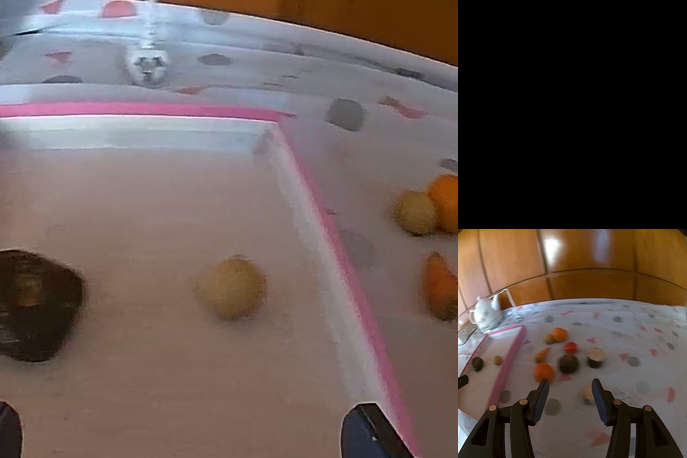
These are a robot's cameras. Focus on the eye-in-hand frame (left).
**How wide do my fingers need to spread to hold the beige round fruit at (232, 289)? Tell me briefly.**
The beige round fruit at (232, 289): about 28 mm.

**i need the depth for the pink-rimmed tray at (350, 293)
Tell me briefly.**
Somewhere near 202 mm.

